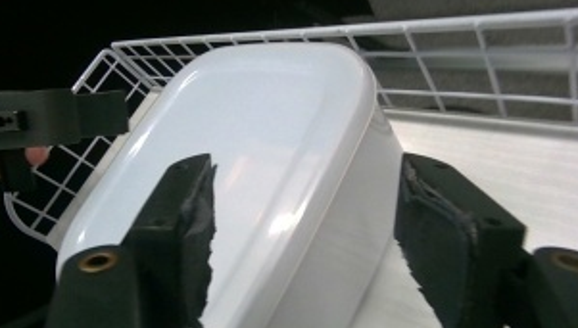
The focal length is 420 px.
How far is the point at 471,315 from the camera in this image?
0.234ft

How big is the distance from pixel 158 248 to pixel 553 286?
0.063 metres

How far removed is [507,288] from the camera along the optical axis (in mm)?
69

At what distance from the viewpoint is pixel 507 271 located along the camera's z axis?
0.228ft

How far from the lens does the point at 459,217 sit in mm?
72

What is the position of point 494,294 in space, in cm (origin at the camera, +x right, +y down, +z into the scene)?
(3.4, 2.2, 7.1)

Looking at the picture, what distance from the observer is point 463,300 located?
0.071m

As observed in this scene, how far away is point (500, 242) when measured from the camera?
0.069 metres

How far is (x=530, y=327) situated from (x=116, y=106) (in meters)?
0.212

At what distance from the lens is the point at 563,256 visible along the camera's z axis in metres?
0.067

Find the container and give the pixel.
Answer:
(267, 125)

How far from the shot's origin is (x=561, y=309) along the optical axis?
57 millimetres

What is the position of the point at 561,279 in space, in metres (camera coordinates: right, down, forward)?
(0.039, 0.017, 0.062)
